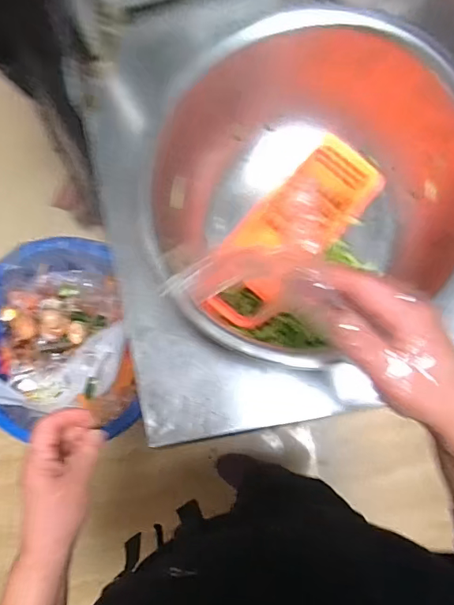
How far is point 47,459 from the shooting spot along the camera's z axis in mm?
366

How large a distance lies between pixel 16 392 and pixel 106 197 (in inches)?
19.94

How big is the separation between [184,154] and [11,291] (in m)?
0.63

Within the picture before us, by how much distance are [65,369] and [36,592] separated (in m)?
0.69

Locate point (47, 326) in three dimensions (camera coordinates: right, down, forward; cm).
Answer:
(-39.6, 6.5, 103.2)

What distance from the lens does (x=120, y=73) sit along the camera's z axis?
71.6 centimetres

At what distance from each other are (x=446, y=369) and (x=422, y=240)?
11.08 inches

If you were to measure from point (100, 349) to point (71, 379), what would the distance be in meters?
0.10

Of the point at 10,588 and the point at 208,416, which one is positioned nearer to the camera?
the point at 10,588

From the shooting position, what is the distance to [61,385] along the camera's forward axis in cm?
99.0

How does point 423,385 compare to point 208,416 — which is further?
point 208,416

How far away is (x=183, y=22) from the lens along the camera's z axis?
707mm

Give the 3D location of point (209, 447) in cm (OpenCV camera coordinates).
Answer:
(-5.5, 44.3, 134.0)

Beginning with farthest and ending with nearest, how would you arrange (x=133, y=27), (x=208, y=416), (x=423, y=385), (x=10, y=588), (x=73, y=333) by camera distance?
(x=73, y=333) > (x=133, y=27) > (x=208, y=416) > (x=10, y=588) > (x=423, y=385)

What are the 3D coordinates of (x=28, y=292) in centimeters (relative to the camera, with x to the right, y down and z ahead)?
(-43.0, -0.6, 103.1)

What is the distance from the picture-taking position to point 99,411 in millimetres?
983

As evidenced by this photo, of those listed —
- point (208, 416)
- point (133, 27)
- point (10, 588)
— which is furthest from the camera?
point (133, 27)

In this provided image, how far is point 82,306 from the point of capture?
3.422 feet

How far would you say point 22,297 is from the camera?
1.03 m

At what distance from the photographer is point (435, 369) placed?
28.0cm

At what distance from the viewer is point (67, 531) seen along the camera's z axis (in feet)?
1.15

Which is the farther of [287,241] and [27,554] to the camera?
[287,241]

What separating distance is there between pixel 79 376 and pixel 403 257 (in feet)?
2.27
